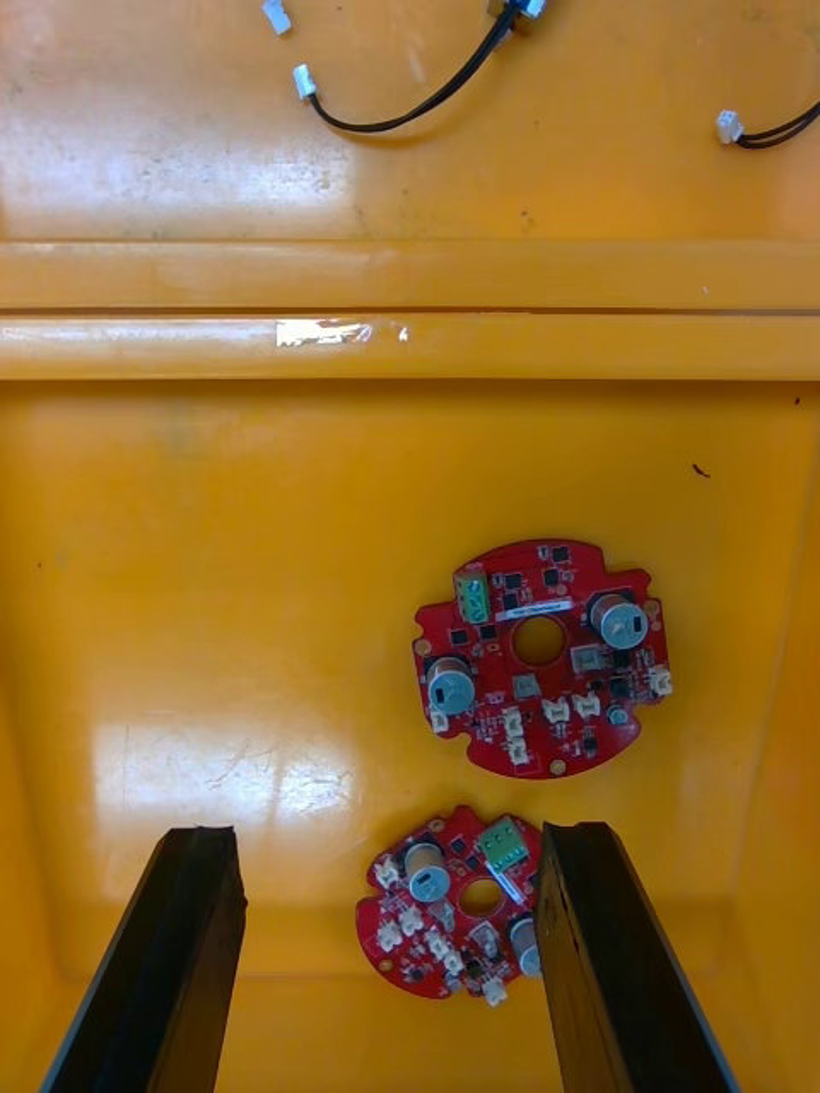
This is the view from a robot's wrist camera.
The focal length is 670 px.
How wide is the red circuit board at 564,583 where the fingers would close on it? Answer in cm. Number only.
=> 9.2
